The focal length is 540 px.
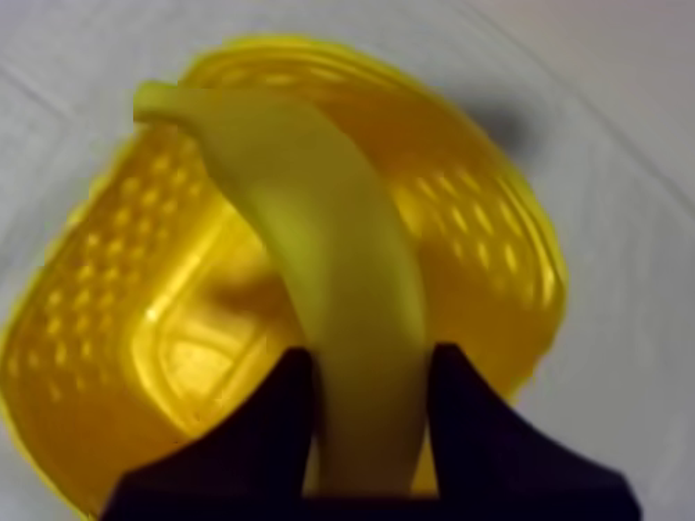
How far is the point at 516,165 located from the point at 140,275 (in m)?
0.219

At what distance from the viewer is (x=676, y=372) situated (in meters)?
0.327

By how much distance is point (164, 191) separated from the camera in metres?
0.222

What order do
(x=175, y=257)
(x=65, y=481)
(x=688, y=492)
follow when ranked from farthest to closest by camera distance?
(x=688, y=492), (x=175, y=257), (x=65, y=481)

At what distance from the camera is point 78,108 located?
0.272 meters

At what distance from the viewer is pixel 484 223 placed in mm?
227

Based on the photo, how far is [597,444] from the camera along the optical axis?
1.048 feet

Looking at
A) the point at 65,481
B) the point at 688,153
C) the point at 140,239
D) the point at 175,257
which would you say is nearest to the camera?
the point at 65,481

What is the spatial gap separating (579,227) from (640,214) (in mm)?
51

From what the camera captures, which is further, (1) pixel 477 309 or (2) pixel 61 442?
(1) pixel 477 309

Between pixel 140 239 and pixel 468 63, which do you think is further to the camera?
pixel 468 63

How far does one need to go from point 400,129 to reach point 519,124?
0.407ft

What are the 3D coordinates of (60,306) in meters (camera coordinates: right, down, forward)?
(-0.119, 0.019, 0.199)

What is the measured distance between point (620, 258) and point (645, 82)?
0.380 ft

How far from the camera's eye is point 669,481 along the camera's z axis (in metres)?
0.331

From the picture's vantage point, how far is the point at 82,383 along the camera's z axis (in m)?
0.228

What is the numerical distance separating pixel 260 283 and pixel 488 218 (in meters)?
0.127

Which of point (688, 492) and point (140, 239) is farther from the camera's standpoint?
point (688, 492)

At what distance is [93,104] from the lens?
273 millimetres

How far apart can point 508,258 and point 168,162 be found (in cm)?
14.8

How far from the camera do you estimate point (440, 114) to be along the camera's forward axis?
0.656 feet

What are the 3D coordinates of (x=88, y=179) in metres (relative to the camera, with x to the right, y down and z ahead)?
(-0.145, -0.045, 0.274)

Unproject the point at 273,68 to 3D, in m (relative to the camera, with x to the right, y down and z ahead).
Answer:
(-0.029, -0.073, 0.194)
